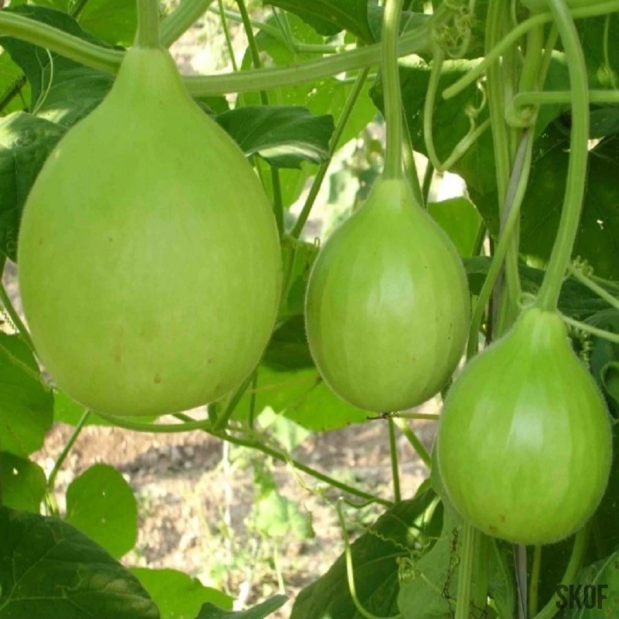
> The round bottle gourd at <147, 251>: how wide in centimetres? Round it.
14
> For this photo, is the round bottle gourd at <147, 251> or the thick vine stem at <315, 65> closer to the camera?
round bottle gourd
